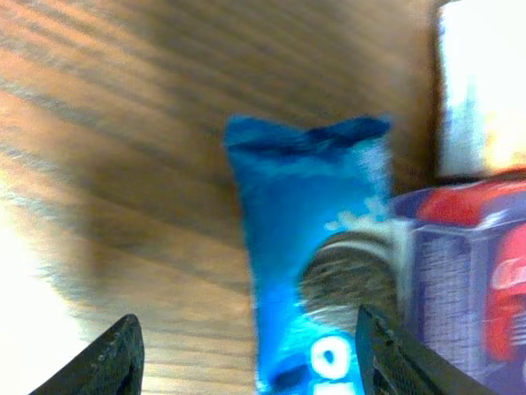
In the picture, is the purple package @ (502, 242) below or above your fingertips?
above
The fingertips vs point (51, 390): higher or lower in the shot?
higher
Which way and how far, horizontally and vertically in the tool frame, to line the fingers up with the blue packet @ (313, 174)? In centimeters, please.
right 3, up 3
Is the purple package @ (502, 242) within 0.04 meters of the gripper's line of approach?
no
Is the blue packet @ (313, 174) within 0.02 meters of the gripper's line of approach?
no
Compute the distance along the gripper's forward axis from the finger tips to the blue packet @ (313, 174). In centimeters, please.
5
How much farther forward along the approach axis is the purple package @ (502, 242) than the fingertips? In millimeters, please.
32
